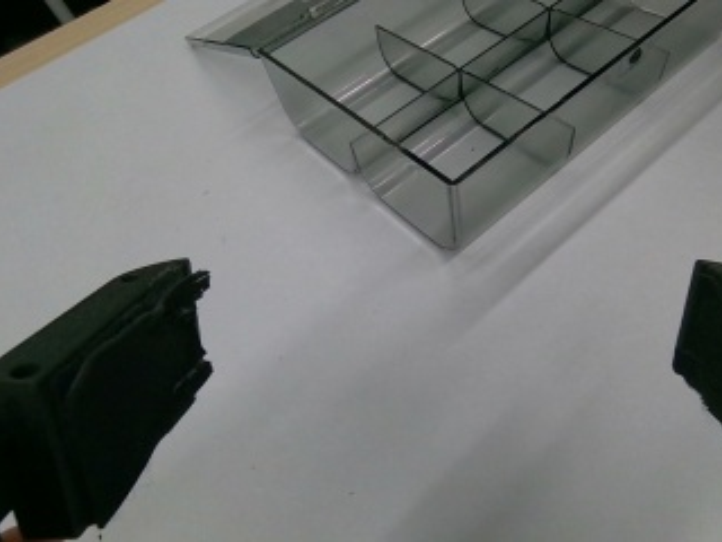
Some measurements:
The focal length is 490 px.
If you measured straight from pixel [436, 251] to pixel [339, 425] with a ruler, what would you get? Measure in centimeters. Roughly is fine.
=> 7 centimeters.
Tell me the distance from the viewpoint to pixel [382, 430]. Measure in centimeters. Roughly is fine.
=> 16 centimeters.
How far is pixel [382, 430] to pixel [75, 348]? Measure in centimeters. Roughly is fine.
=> 11 centimeters.
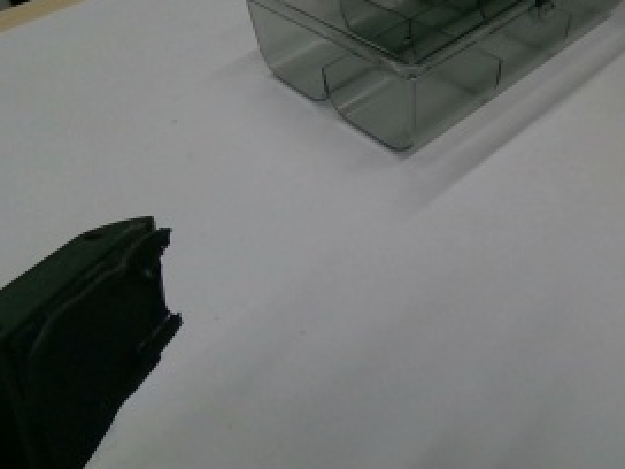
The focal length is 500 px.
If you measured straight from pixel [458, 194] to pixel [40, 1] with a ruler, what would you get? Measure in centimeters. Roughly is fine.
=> 43 centimeters.
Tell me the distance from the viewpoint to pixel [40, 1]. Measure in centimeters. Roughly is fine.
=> 46 centimeters.
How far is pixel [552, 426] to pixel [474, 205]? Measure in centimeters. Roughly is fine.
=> 9 centimeters.
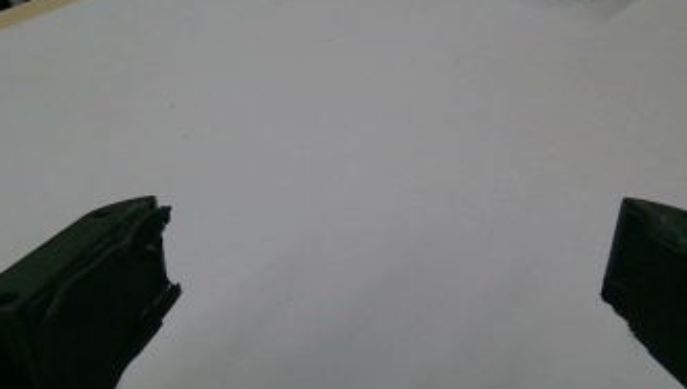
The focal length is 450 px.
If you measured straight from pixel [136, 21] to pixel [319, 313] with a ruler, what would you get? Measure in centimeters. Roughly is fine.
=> 29 centimeters.
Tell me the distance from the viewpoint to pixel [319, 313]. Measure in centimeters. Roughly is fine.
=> 17 centimeters.
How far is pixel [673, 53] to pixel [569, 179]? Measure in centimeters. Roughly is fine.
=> 13 centimeters.
